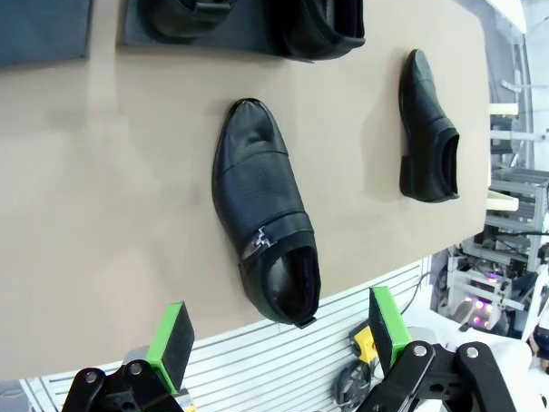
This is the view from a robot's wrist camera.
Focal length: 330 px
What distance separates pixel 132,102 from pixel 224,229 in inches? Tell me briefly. My estimate is 6.7 in.
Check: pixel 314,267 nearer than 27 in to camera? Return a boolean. true
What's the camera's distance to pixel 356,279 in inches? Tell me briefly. The camera is 20.1 in from pixel 356,279.
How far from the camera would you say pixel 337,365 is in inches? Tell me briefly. Approximately 28.2 in.
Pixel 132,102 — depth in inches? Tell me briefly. Roughly 11.7 in.
